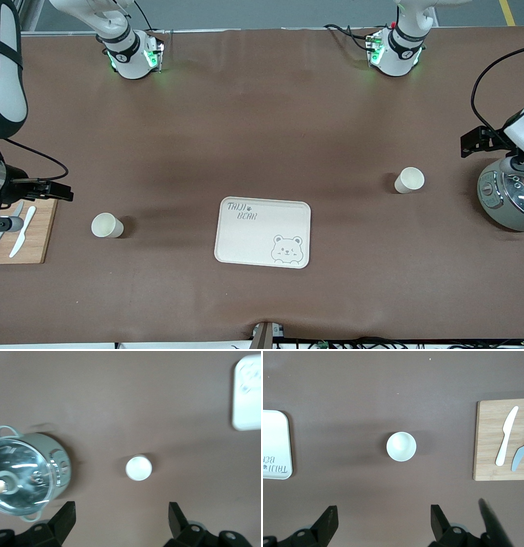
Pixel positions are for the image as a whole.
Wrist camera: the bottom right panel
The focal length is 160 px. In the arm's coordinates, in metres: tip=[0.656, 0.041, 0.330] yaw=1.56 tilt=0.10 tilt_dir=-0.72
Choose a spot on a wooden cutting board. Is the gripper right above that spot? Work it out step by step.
Wooden cutting board: at (499, 441)
Going straight down, the gripper lands at: (396, 449)
Gap right in the picture ~ 0.301 m
Gap up in the picture ~ 0.022 m
Picture right, in the arm's axes = (cos(yaw), sin(yaw)) = (cos(1.56), sin(1.56)) = (0.011, 1.000)
Picture up, in the arm's axes = (-sin(yaw), cos(yaw)) = (-1.000, 0.011)
Move = gap right * picture right + gap up * picture up = 0.301 * (0.011, 1.000) + 0.022 * (-1.000, 0.011) = (-0.019, 0.301) m
Goal = tip + move = (0.656, 0.041) + (-0.019, 0.301) = (0.637, 0.342) m
Distance to move = sqrt((-0.019)**2 + 0.301**2) = 0.302 m
Lined up (within 0.02 m)? 0.302 >= 0.02, so no
